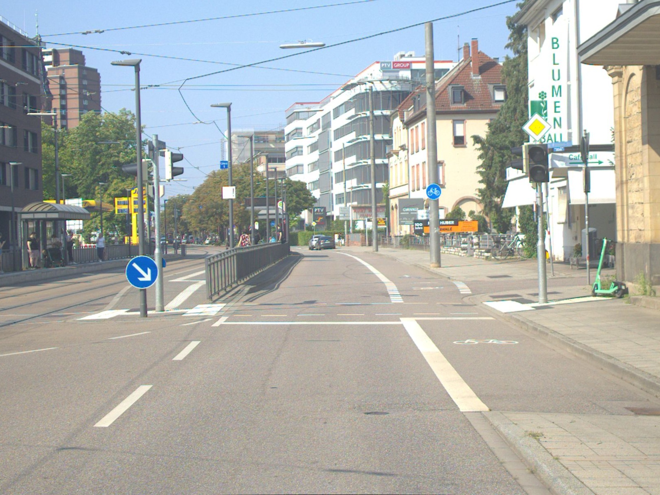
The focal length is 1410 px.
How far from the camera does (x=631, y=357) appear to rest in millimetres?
16794

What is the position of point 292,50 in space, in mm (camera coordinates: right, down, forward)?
(-1407, -7373, 53349)

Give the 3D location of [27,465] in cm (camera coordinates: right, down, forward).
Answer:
(-200, 143, 937)

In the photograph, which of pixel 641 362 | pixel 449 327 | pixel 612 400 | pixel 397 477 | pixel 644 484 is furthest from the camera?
pixel 449 327

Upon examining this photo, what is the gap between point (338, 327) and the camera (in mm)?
23433

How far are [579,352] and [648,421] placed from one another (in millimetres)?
6233

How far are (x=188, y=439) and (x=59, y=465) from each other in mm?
1441

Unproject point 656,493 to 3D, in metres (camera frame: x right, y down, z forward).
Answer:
(1.85, 1.39, 8.04)

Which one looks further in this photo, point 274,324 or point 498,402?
point 274,324

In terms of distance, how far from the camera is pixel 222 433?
11.0m

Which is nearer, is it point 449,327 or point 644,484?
point 644,484

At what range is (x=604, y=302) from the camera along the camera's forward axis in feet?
90.1

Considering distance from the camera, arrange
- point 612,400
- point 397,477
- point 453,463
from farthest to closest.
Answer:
point 612,400 → point 453,463 → point 397,477

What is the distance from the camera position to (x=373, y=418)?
12239mm

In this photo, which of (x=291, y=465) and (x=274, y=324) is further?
(x=274, y=324)

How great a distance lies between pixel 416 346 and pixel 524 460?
32.9 feet

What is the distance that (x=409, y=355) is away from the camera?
60.1 ft

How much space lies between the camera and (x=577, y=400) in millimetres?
13417

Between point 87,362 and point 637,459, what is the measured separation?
9748 mm

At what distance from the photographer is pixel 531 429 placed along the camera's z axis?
1102 cm

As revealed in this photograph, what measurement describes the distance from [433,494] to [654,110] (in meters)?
18.4

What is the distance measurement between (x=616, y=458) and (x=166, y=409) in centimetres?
458

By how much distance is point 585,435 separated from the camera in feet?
35.1
